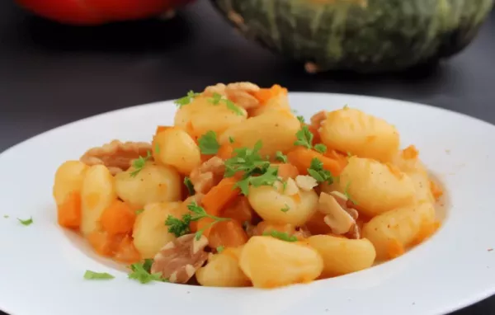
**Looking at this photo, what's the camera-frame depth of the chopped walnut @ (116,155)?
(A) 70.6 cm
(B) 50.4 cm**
(B) 50.4 cm

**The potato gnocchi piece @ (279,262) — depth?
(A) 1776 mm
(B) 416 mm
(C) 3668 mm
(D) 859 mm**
(B) 416 mm

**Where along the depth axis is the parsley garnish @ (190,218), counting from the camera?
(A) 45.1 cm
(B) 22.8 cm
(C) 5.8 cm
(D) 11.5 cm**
(A) 45.1 cm

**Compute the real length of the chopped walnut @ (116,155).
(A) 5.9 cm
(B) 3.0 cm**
(B) 3.0 cm

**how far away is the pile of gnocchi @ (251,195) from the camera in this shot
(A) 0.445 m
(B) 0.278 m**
(A) 0.445 m

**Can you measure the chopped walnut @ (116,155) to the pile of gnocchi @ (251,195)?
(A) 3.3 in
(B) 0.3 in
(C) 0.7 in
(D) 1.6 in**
(A) 3.3 in

